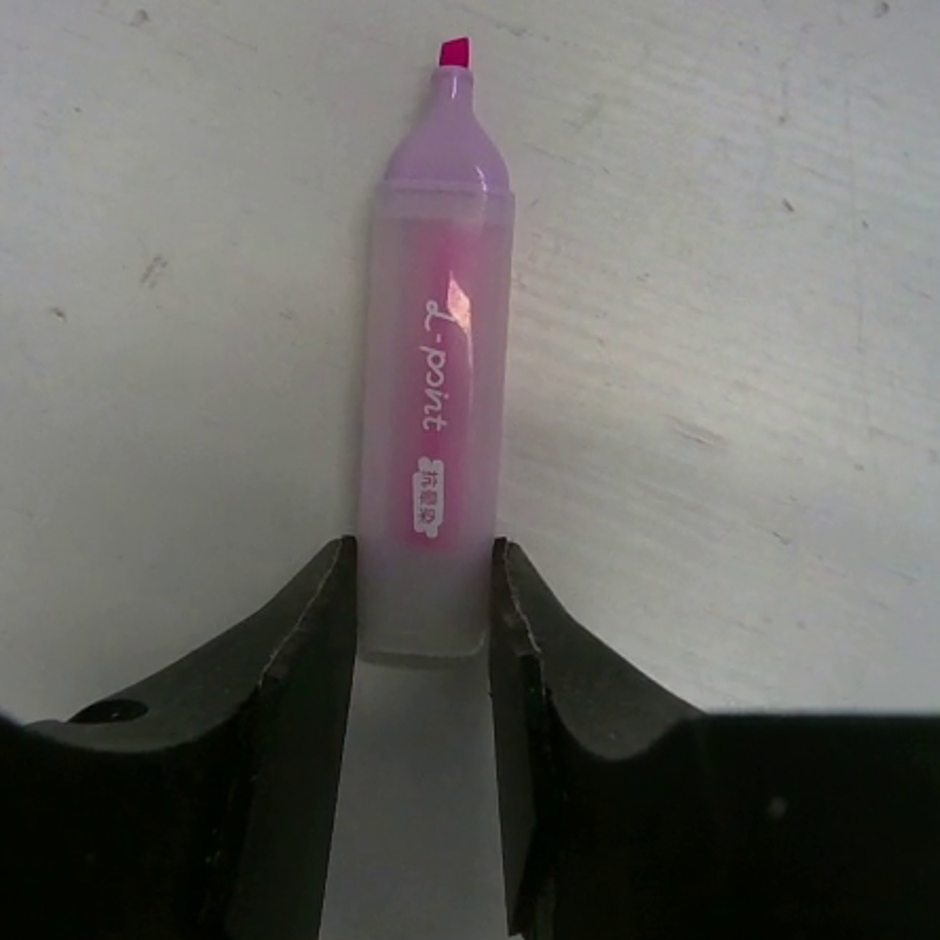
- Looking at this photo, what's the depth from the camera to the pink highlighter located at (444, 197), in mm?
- approximately 134 mm
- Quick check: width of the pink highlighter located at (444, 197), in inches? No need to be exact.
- approximately 1 in
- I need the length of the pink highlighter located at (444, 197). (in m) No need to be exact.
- approximately 0.11 m
